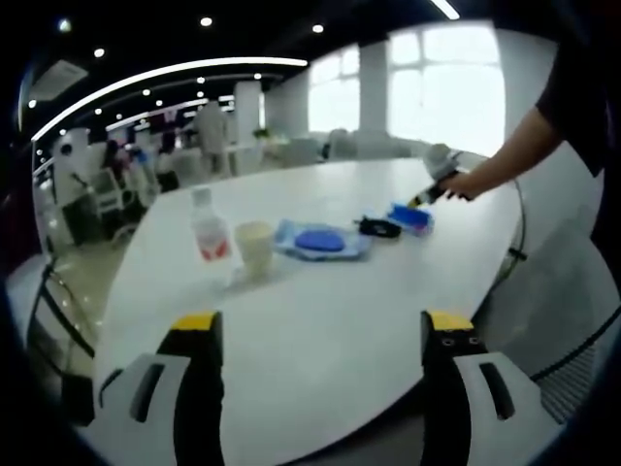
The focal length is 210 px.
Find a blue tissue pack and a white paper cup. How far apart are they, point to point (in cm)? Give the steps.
Blue tissue pack: at (307, 242), depth ≈ 43.8 cm
White paper cup: at (253, 235), depth ≈ 32.9 cm
Offset across the image ≈ 8.5 cm
Depth offset = 43.8 - 32.9 = 10.9 cm
Distance = √(offset across the image² + depth offset²) = √(8.5² + 10.9²) = 13.8 cm
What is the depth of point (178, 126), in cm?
229.4
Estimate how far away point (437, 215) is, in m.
0.604
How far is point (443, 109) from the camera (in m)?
1.914
